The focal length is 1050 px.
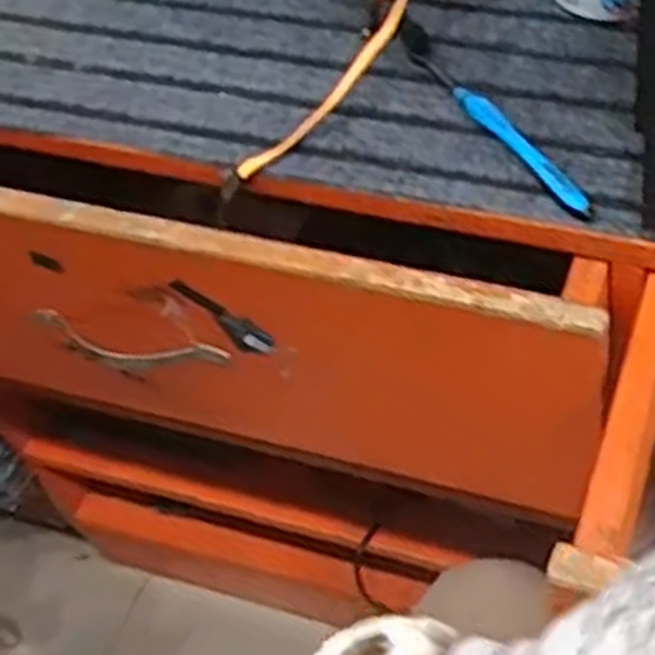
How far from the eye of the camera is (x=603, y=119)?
56.6 centimetres

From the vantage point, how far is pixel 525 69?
0.604 metres

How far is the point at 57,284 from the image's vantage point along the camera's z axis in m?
1.013

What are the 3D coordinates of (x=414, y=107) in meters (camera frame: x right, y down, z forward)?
(0.051, -0.127, 0.602)

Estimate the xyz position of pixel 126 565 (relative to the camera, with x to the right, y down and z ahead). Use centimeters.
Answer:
(-23.0, 27.9, 132.1)

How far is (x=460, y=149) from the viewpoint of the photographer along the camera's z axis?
22.69 inches

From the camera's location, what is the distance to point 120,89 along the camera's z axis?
2.169 ft

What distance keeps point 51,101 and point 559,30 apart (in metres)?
0.318

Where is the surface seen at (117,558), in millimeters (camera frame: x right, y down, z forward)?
(-243, 273, 1335)

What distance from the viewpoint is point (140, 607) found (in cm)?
133.0

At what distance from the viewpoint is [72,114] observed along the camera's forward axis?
0.663m

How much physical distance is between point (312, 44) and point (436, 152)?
0.406 ft

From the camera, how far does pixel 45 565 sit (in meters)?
1.420

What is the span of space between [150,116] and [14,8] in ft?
0.551

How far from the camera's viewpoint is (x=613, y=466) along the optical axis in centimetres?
47.4
